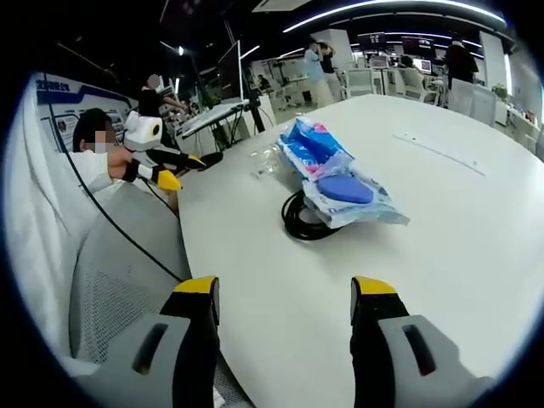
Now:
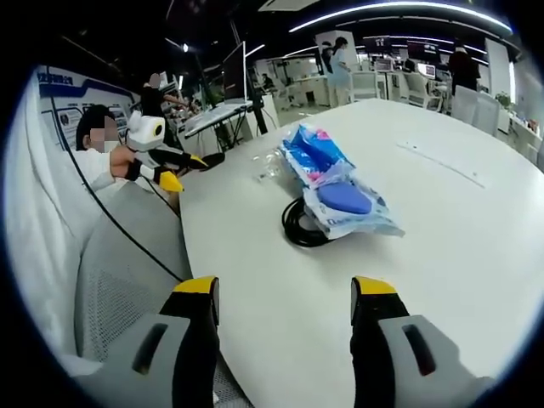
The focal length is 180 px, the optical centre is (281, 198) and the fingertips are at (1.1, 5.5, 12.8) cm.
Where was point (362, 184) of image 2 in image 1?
[362, 175]
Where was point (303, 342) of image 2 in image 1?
[305, 339]
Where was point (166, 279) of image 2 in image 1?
[165, 279]
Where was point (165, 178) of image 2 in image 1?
[163, 176]
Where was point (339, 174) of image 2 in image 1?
[339, 166]
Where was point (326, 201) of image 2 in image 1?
[327, 191]
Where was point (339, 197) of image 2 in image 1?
[340, 188]
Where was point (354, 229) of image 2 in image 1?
[356, 218]
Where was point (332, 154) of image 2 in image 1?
[331, 146]
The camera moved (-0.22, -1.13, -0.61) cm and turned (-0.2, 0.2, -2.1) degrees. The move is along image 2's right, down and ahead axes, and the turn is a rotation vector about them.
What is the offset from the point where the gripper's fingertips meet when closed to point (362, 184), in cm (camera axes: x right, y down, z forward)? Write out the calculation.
In image 1: (362, 175)
Lens distortion: small
Corrected for the turn = (362, 175) rotated by (0.2, -0.2, 2.1) degrees = (362, 177)
Parallax in y = 177 - 184 = -7 px, too small to triangulate
Estimated depth ≈ 30.5 cm
Right of the camera ≈ 14.9 cm
Down from the camera ≈ -2.6 cm
From the fingertips = (right, down, depth) - fingertips = (14.9, -2.6, 30.5) - (1.1, 5.5, 12.8) = (13.8, -8.1, 17.7) cm
Between the fingers? no
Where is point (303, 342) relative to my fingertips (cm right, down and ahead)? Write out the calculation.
In image 1: (305, 339)
Lens distortion: too large to triangulate
Estimated depth ≈ 14.9 cm
Right of the camera ≈ 2.4 cm
Down from the camera ≈ 15.9 cm
From the fingertips = (right, down, depth) - fingertips = (2.4, 15.9, 14.9) - (1.1, 5.5, 12.8) = (1.3, 10.4, 2.1) cm
Between the fingers? no
